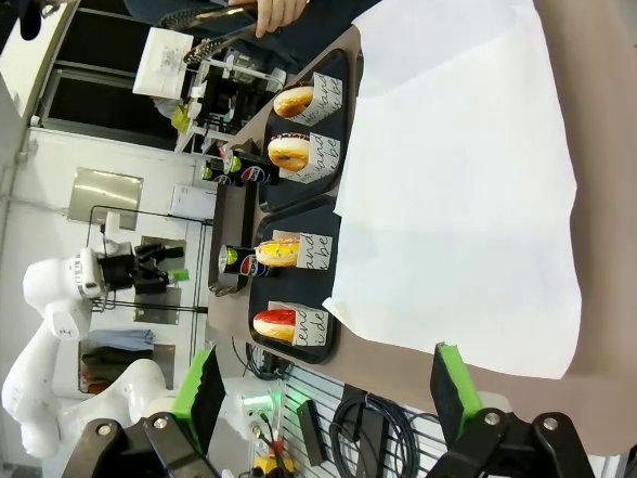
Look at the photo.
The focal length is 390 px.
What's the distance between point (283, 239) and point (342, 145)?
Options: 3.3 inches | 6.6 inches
6.6 inches
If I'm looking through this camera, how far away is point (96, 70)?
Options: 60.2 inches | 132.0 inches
132.0 inches
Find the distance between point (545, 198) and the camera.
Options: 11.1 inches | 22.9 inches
11.1 inches
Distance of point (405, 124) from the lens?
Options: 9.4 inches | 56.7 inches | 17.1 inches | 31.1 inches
17.1 inches
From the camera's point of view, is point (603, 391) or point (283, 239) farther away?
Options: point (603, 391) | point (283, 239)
point (283, 239)
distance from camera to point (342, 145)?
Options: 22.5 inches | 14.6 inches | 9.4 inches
22.5 inches
